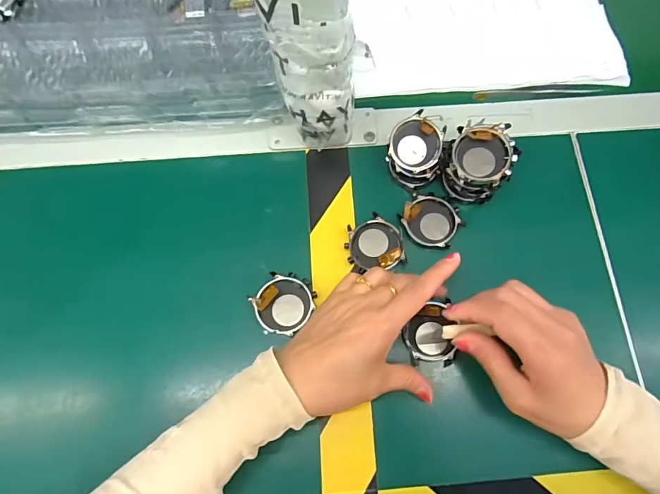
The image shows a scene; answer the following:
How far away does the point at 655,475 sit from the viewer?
235 millimetres

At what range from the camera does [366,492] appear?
0.948 feet

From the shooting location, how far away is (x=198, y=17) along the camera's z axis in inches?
15.91

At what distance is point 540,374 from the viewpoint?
9.36 inches

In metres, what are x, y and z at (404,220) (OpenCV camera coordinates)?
(0.065, -0.023, 0.343)

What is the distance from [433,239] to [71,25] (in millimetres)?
395

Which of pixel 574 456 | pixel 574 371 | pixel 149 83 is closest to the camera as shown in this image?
pixel 574 371

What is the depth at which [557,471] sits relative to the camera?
0.277 m

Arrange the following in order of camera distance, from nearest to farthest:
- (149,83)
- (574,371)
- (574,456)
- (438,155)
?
1. (574,371)
2. (574,456)
3. (438,155)
4. (149,83)

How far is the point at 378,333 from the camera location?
26.6cm

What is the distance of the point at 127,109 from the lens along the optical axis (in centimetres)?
38.2

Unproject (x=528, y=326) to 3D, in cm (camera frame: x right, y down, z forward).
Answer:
(12.3, 4.9, 24.2)

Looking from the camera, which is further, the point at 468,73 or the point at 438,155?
the point at 468,73

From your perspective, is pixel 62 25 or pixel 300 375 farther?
pixel 62 25

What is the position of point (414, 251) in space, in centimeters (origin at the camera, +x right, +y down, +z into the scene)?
(7.4, 0.4, 34.4)

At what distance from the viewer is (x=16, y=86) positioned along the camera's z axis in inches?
15.43

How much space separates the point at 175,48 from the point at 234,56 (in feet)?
0.199

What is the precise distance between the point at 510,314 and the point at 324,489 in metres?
0.178

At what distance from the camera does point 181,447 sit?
0.850ft

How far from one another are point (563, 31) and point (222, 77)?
13.75 inches

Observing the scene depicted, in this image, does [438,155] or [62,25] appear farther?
[62,25]

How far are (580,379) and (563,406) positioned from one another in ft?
0.066

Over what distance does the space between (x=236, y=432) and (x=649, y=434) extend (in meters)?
0.257
